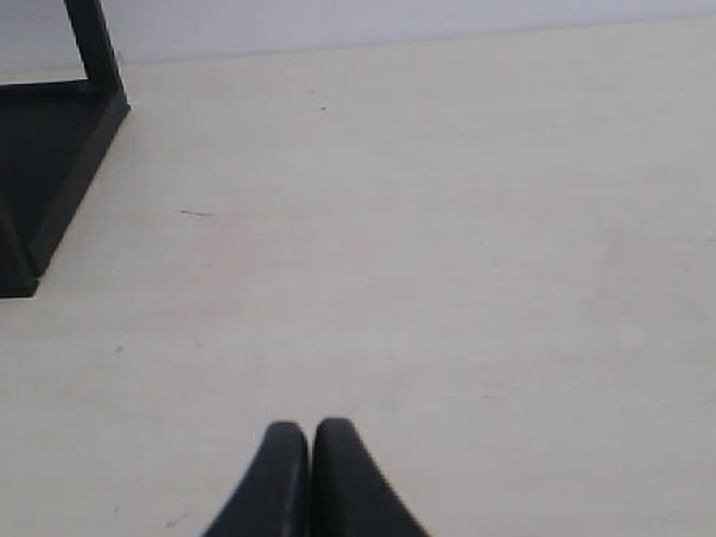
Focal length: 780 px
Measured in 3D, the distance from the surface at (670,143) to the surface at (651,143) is 1cm.
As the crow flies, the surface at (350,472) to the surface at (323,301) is 30cm.
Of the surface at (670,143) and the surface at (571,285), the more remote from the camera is the surface at (670,143).
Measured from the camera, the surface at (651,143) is 50cm away.
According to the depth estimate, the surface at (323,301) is 40cm from the camera.
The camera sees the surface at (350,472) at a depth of 10cm.
